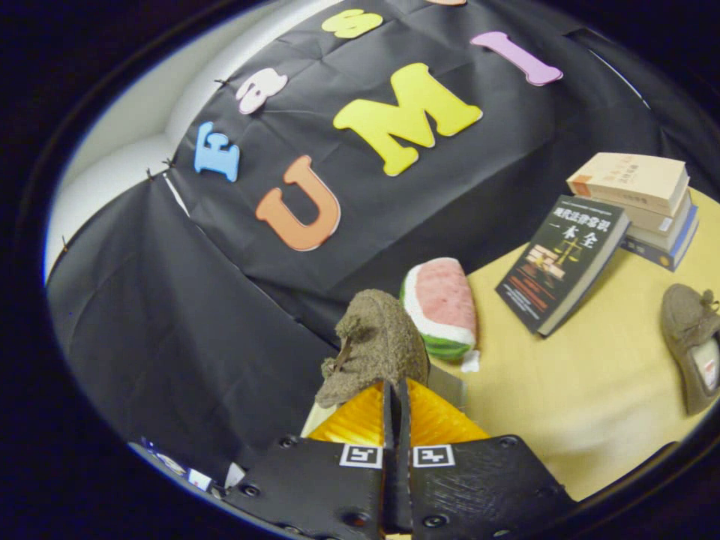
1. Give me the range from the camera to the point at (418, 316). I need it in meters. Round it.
0.44 m
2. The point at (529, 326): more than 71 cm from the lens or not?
no
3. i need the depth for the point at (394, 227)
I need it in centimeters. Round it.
74 cm
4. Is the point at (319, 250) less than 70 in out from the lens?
yes
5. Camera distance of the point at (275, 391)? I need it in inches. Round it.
35 in
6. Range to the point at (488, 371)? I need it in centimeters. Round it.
34 cm
